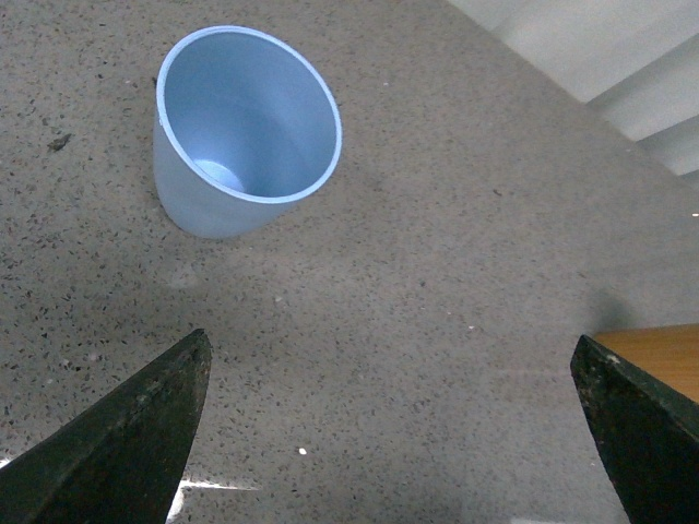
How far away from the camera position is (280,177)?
9.51 inches

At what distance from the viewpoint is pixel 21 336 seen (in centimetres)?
20.7

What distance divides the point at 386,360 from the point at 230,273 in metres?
0.123

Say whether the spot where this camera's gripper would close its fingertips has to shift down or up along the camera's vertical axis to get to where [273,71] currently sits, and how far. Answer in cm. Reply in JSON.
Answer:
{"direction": "up", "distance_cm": 11.1}

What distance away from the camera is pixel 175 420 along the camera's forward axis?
0.083m

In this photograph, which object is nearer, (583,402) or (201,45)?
(583,402)

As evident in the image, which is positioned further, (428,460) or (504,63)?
(504,63)

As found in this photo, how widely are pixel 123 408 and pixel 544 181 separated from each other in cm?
46.5

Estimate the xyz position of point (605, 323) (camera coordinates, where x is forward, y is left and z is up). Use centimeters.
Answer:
(44.9, -26.7, -5.7)

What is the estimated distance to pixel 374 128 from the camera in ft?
1.150

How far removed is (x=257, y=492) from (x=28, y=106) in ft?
0.802

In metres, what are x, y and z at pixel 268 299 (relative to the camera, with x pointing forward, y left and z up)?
(0.274, 0.051, -0.020)

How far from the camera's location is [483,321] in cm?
36.2

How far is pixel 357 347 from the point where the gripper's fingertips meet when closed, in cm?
19.9

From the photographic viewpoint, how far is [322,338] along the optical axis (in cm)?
28.6

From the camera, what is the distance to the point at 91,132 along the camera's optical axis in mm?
243

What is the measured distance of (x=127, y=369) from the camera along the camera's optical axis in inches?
8.91

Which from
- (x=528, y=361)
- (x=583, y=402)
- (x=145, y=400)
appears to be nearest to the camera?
(x=145, y=400)

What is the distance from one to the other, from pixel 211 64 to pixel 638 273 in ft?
1.685

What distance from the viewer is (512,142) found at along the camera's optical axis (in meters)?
0.440

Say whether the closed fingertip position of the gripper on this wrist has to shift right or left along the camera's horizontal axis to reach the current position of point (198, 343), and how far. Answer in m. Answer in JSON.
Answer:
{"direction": "left", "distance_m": 0.042}

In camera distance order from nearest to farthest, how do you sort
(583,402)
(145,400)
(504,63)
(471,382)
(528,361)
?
(145,400), (583,402), (471,382), (528,361), (504,63)

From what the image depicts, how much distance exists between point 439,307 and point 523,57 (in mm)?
333

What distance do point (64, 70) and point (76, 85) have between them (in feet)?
0.033

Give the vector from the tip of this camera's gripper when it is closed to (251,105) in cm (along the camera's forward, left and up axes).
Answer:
(12.5, 6.1, 10.4)

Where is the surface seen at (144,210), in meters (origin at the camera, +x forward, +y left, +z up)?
(0.248, 0.117, 0.033)
